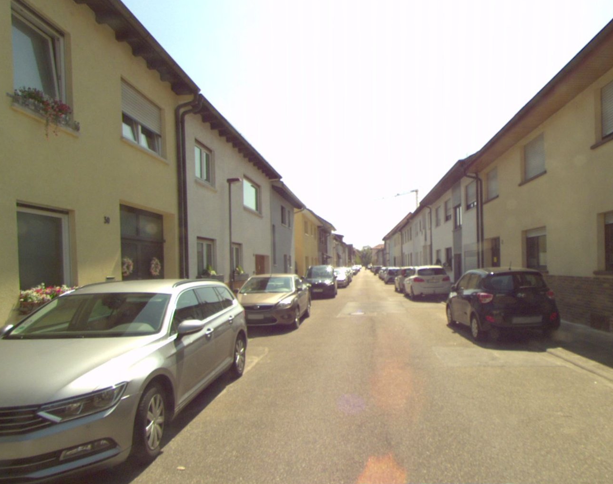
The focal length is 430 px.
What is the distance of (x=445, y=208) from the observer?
26.2 meters

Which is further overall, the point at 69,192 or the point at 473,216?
the point at 473,216

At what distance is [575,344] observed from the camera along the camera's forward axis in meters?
7.90

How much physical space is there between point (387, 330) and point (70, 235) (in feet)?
23.2

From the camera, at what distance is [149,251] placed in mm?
10884

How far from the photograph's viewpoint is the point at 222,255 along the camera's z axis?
14.8 metres

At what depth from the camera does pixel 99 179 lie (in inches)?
329

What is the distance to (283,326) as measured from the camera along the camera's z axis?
10643mm

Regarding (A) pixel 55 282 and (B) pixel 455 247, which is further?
(B) pixel 455 247

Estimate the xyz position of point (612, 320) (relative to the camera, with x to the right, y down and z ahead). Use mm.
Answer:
(6279, 1600, 8016)

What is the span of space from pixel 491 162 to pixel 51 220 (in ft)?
46.3

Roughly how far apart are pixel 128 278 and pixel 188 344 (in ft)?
18.6

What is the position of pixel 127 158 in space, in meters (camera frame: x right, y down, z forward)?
(-3.46, -1.62, 9.36)

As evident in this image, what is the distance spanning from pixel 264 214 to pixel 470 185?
984 centimetres

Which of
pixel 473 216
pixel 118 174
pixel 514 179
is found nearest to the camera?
pixel 118 174

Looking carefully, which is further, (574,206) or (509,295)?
(574,206)

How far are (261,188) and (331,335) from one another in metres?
11.2

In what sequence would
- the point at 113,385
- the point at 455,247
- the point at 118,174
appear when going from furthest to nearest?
the point at 455,247
the point at 118,174
the point at 113,385

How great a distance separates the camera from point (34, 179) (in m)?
6.89

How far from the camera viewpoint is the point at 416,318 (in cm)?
1301

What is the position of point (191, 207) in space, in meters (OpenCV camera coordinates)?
(-3.01, -0.90, 12.52)

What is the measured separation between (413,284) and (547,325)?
11.4 meters

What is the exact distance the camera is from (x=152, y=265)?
10573mm
